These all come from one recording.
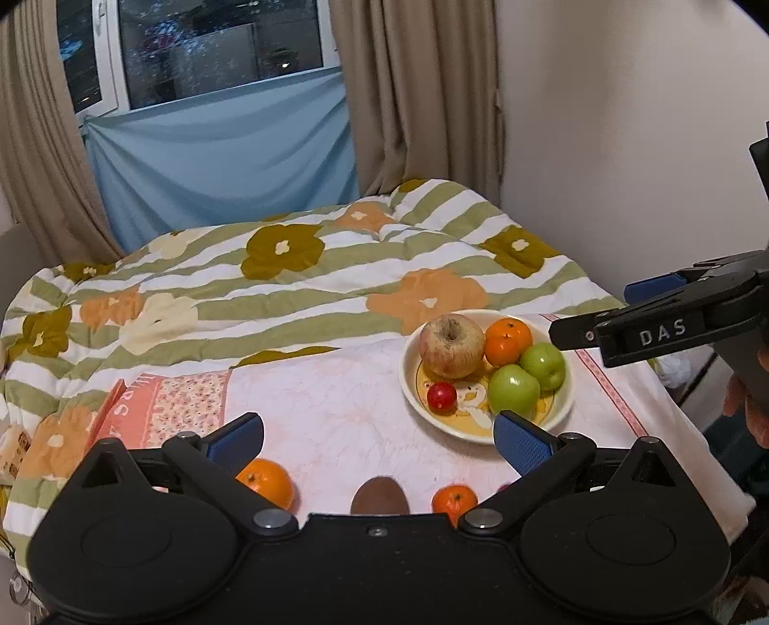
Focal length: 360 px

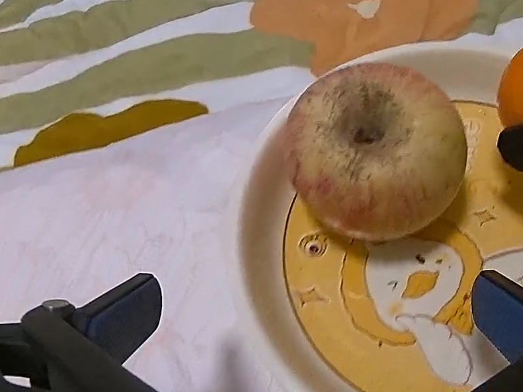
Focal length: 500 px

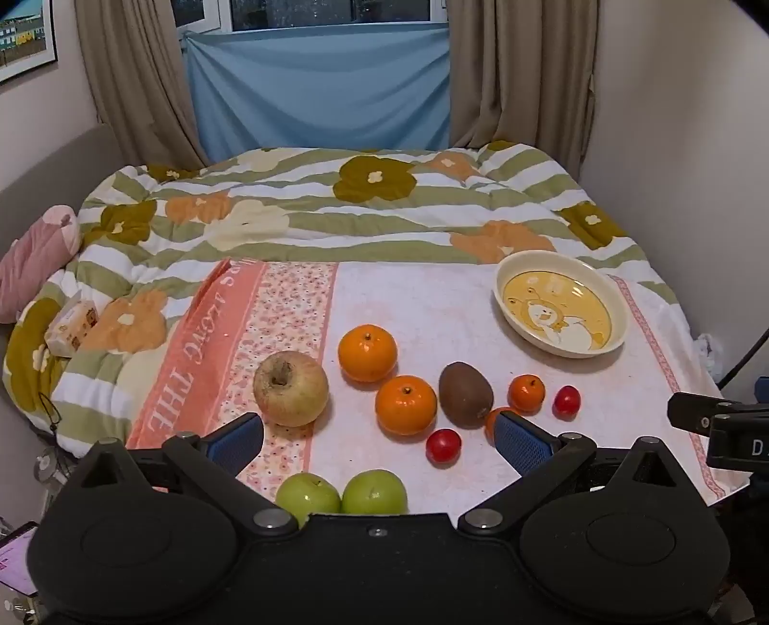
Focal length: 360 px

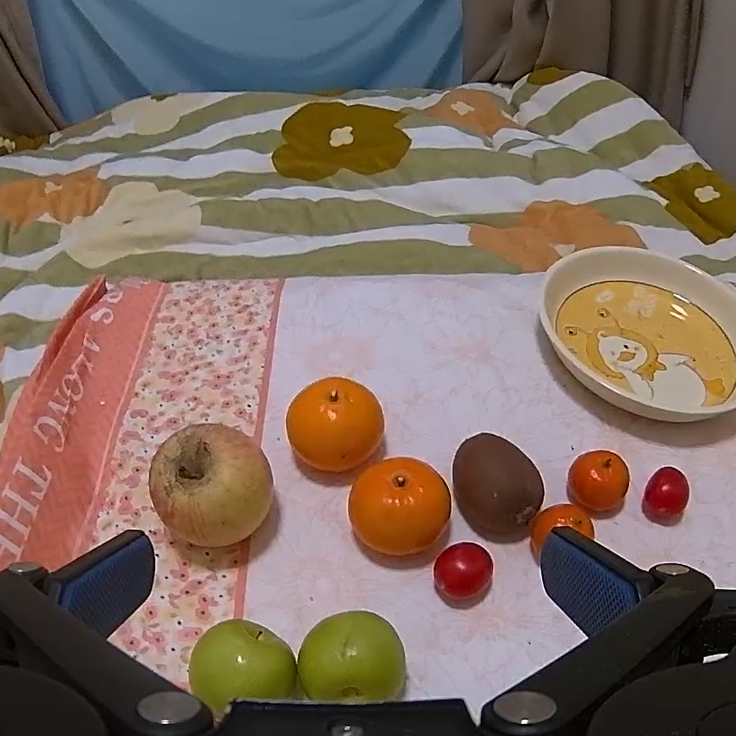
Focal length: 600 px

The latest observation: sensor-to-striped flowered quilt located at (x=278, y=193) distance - 98.8 cm
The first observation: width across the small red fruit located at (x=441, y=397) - 3.1 cm
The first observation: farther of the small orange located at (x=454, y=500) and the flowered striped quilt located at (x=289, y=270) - the flowered striped quilt
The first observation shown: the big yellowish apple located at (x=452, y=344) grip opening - 7.1 cm
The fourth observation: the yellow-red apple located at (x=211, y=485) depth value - 32.0 cm
